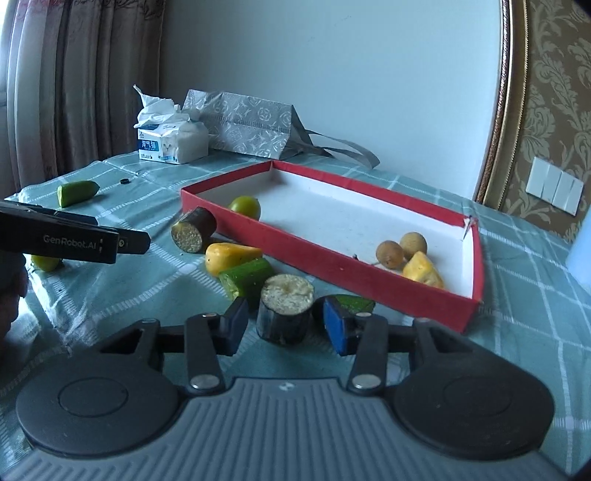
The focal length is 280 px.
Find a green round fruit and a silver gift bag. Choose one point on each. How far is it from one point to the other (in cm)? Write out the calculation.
Green round fruit: pixel (247, 206), depth ~ 27.7 cm
Silver gift bag: pixel (243, 124), depth ~ 55.0 cm
Gap across the image ~ 21.3 cm
Depth gap = 55.0 - 27.7 = 27.3 cm
Distance = sqrt(gap across the image**2 + depth gap**2) = sqrt(21.3**2 + 27.3**2) = 34.6 cm
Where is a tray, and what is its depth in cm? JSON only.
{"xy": [318, 219], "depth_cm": 33.0}
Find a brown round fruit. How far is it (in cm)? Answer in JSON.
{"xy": [388, 252], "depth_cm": 24.3}
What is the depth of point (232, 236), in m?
0.269
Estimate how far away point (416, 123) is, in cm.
63.0
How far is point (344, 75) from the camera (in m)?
0.676
